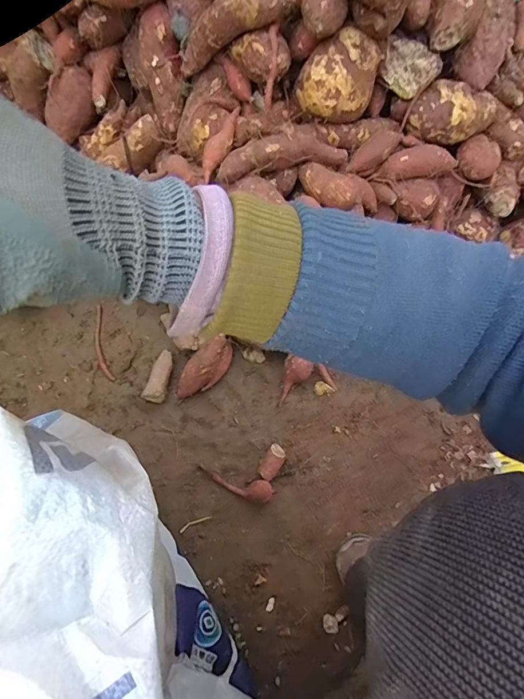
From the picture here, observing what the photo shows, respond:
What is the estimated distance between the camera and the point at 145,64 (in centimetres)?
54.2

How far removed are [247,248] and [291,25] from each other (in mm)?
495

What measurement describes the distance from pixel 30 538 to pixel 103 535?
0.089 feet

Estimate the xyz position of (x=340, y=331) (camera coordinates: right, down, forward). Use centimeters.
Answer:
(3.7, -0.8, 19.1)

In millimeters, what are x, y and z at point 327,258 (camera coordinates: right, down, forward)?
(28, -39, 177)

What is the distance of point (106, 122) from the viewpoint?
0.568 m

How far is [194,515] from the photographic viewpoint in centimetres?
55.0

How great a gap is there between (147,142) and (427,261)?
1.572ft

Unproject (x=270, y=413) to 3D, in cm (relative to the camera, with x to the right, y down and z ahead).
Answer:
(1.3, 9.4, 60.3)

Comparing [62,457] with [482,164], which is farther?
[482,164]

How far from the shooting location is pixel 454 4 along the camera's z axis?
474 millimetres

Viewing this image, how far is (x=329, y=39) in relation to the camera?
18.52 inches

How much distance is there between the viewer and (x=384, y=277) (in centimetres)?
18.8

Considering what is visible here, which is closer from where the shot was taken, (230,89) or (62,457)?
(62,457)

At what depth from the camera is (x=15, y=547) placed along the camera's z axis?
0.145 metres

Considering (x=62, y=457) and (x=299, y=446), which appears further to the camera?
(x=299, y=446)

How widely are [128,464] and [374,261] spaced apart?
15.7 centimetres

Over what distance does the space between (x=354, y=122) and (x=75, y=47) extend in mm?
415

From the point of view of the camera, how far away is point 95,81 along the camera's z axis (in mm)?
583

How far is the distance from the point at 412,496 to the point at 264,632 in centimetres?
25.7

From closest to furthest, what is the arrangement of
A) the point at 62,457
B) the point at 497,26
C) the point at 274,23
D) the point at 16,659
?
the point at 16,659, the point at 62,457, the point at 274,23, the point at 497,26

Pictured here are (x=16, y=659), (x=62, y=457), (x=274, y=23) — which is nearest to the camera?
(x=16, y=659)

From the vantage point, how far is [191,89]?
1.833 feet
